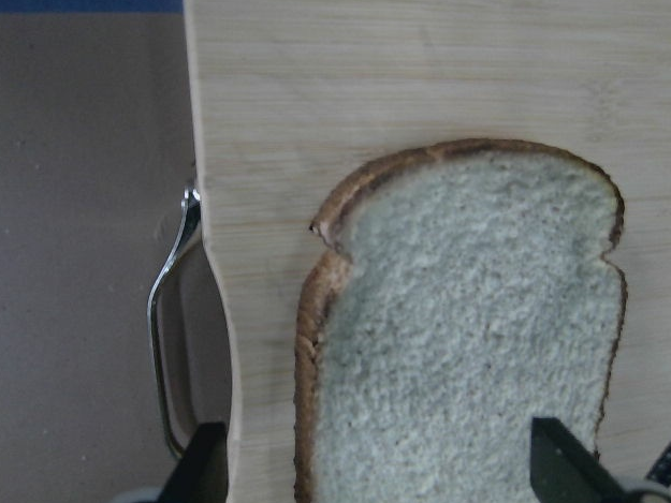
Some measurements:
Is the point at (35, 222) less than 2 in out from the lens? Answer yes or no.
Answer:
no
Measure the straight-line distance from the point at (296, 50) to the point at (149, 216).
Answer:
about 2.5 in
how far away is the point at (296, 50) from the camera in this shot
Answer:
about 5.1 in
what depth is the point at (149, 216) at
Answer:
about 5.7 in
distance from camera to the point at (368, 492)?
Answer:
about 6.3 in
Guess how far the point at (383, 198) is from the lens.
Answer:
about 5.3 in
